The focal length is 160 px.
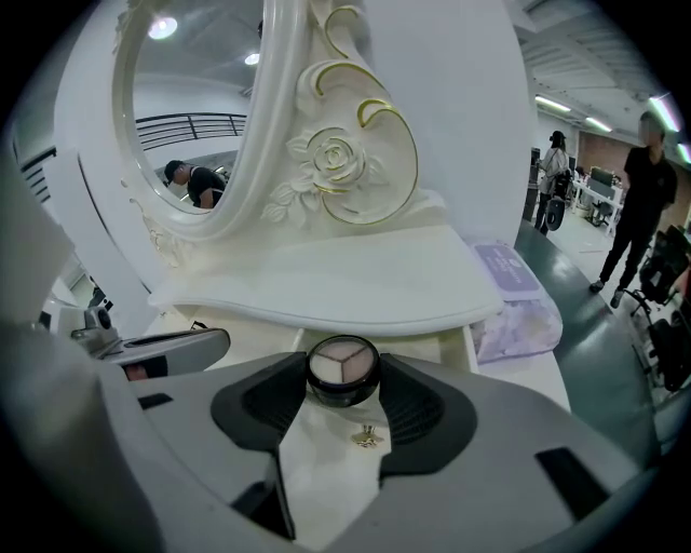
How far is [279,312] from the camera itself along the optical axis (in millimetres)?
139

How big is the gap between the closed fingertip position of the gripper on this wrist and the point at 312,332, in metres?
0.048

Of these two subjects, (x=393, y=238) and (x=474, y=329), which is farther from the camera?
(x=393, y=238)

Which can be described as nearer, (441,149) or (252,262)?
(441,149)

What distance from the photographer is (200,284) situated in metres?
0.243

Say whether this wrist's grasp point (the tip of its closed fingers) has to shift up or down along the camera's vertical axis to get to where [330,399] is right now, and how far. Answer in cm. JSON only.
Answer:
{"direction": "down", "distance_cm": 3.2}

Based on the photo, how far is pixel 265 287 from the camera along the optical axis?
0.174 m

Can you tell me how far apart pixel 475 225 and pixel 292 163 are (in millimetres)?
249

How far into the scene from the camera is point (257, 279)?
19.5 cm

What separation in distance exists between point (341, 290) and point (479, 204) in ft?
0.697

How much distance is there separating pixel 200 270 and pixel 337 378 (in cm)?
42.0

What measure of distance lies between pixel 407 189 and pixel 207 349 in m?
0.248

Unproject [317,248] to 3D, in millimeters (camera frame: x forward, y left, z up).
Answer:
(222, 36, 35)

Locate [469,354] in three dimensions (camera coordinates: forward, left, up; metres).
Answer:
(0.088, -0.085, -0.054)

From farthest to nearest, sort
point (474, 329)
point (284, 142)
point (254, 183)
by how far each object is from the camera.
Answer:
1. point (254, 183)
2. point (284, 142)
3. point (474, 329)

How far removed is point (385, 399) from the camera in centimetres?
9.2

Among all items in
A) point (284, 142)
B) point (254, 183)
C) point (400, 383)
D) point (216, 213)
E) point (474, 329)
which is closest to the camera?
point (400, 383)

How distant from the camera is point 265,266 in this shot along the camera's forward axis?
22.3 centimetres

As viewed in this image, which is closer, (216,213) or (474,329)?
(474,329)

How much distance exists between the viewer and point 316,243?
0.745ft

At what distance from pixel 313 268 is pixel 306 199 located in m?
0.089

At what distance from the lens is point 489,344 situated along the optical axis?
0.110 m

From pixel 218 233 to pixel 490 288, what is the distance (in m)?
0.369

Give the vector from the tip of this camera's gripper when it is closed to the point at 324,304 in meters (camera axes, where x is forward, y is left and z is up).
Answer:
(0.027, 0.009, 0.028)

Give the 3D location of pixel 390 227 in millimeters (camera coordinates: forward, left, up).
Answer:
(189, -57, 57)

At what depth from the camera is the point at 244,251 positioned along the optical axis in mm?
267

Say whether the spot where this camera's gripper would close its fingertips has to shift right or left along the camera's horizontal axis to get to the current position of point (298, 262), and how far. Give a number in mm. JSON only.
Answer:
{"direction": "left", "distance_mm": 51}
